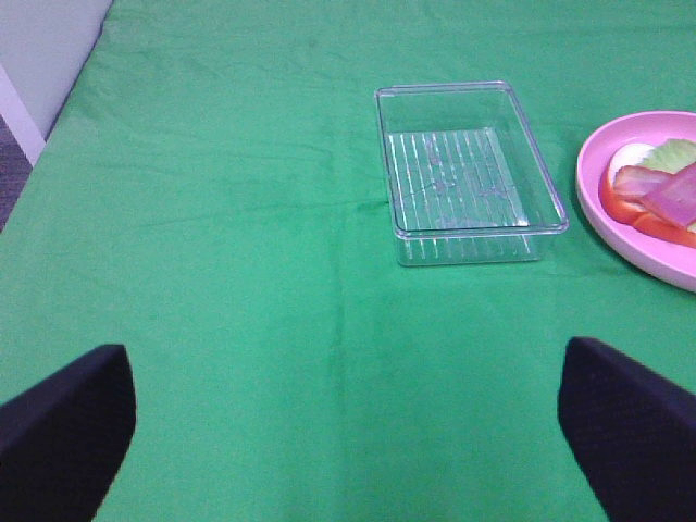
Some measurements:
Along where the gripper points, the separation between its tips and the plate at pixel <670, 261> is 0.30 metres.
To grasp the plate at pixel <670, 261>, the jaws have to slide right.
